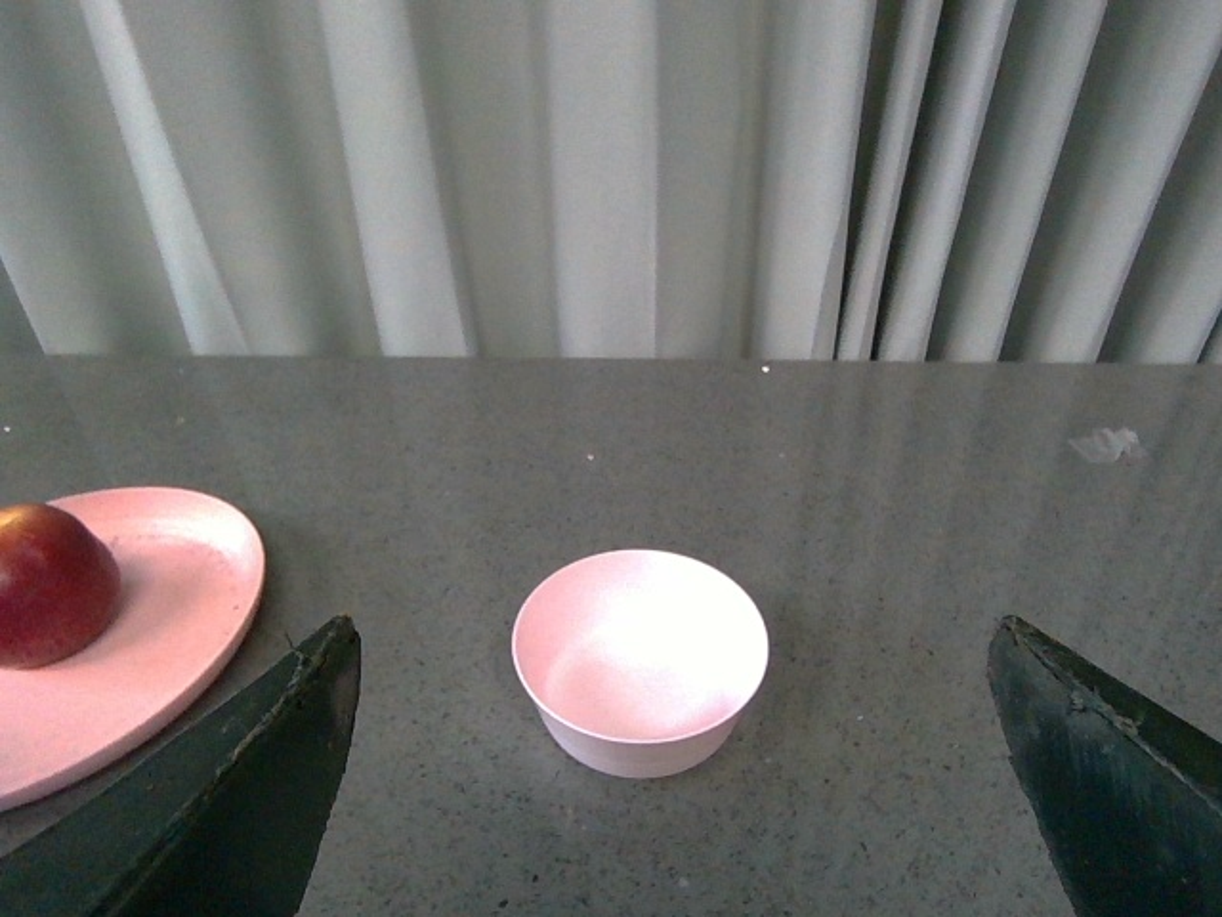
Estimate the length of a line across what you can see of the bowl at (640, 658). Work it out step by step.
Actual size ~ 12.0 cm
Opposite edges: (588, 557), (704, 759)
Apparent size = sqrt((704 - 588)**2 + (759 - 557)**2) = 233 px
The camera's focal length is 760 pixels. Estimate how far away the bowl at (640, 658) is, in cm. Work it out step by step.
Distance from the camera = focal length * actual size / apparent size = 760 * 12.0 / 233 = 39.1 cm
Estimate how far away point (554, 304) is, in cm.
69.5
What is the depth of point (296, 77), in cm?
61.6
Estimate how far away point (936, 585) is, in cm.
45.6
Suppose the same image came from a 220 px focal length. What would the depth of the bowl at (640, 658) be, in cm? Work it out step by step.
Distance from the camera = focal length * actual size / apparent size = 220 * 12.0 / 233 = 11.3 cm
